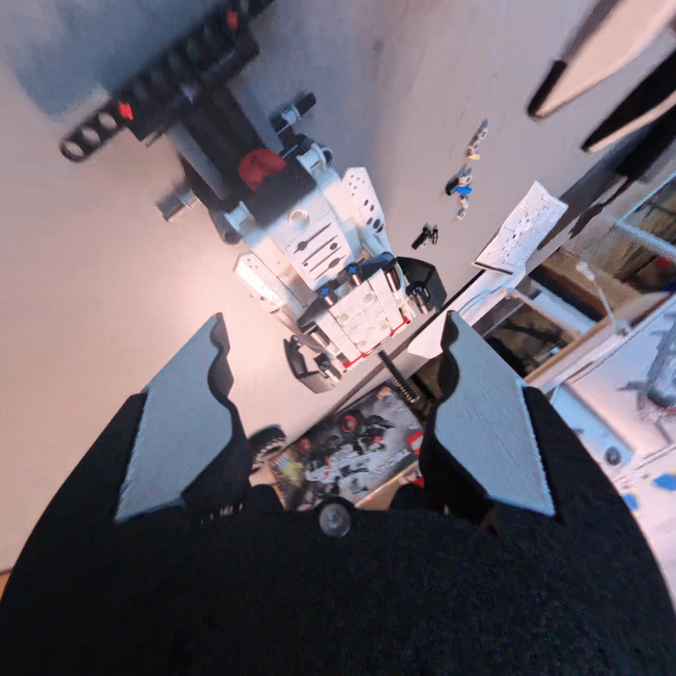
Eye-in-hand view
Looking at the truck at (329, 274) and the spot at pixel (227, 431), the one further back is the truck at (329, 274).
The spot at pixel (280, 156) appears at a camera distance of 12.1 centimetres.
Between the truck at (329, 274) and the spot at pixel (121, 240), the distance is 10.8 centimetres.
